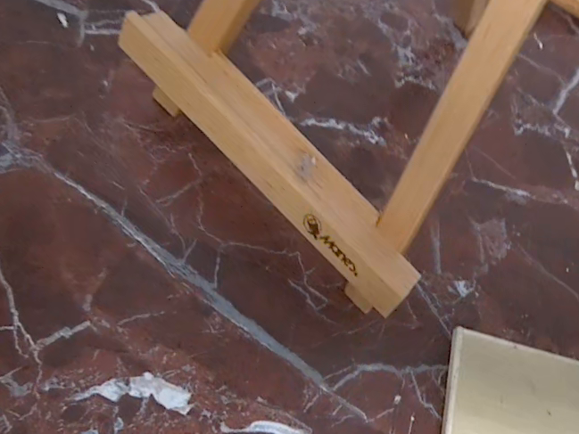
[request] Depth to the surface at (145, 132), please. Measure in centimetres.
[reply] 36.3cm.
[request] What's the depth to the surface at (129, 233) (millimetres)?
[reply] 338mm.
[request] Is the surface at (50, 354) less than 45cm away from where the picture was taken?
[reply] Yes.
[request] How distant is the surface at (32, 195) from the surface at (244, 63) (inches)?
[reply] 5.7in.
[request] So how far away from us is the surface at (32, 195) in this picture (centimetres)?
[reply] 33.8cm.
